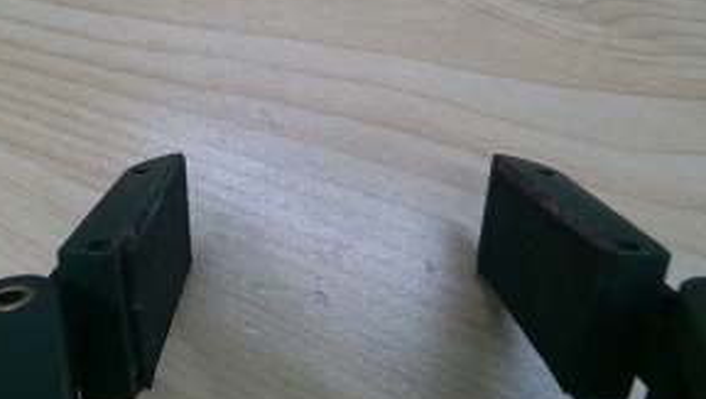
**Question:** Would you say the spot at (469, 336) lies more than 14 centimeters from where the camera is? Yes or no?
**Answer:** no

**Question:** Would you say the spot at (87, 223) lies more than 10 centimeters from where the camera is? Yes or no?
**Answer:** no

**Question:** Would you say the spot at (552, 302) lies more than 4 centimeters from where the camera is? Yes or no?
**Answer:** yes

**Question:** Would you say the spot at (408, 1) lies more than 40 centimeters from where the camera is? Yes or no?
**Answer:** no

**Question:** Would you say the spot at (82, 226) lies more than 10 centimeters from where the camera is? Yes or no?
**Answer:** no

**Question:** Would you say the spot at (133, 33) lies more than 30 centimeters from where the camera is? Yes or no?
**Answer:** no

